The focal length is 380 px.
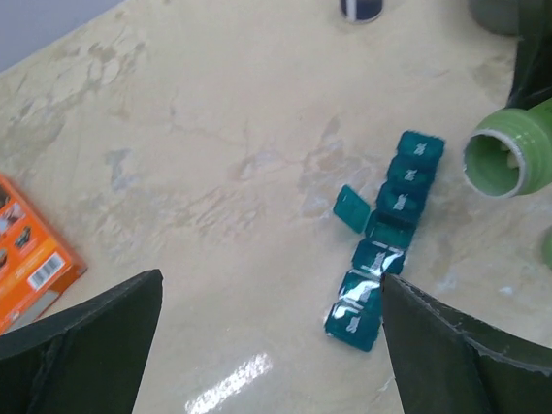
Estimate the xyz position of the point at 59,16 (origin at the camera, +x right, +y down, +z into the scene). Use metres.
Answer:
(-0.296, -0.260, 0.531)

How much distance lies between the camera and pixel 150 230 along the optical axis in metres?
0.388

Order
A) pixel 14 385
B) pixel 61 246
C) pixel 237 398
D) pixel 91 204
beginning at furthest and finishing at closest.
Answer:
pixel 91 204, pixel 61 246, pixel 237 398, pixel 14 385

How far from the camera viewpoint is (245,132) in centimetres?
41.5

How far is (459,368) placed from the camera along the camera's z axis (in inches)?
3.05

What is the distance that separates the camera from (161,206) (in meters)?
0.397

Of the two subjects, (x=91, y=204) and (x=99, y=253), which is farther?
(x=91, y=204)

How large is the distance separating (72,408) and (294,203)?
0.963 feet

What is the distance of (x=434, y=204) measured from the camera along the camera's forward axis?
34.0cm

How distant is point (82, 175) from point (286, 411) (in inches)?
13.12

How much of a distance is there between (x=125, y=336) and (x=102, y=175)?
1.172ft

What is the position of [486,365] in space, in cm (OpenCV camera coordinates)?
(3.9, 2.9, 6.7)

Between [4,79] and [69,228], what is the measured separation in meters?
0.280

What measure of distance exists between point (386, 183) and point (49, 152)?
0.392m

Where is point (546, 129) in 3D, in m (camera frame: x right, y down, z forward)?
(0.136, -0.039, 0.184)

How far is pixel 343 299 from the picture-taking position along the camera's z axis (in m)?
0.298

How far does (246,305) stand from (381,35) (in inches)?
13.25

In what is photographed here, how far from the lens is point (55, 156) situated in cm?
45.5

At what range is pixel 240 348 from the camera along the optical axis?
322 mm

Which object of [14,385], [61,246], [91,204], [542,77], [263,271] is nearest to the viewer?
[14,385]

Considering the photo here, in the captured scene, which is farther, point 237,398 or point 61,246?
point 61,246

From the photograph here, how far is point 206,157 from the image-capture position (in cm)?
41.2
